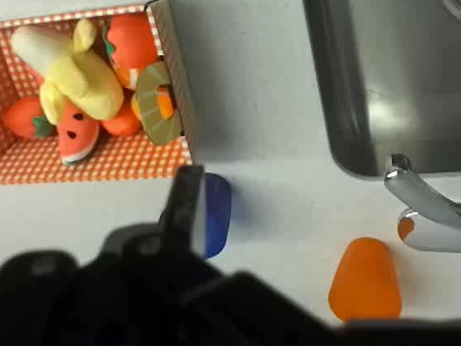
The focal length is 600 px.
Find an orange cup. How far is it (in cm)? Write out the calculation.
Pixel: (363, 290)
Edge pixels: (333, 280), (395, 276)
Size in pixels = sqrt((395 - 333)**2 + (280 - 276)**2) = 62 px
Actual size ~ 6.7 cm
Depth = focal length * actual size / size in pixels = 600 * 6.7 / 62 = 64.8 cm
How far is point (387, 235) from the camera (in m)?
0.700
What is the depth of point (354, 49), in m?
0.753
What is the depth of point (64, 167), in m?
0.648
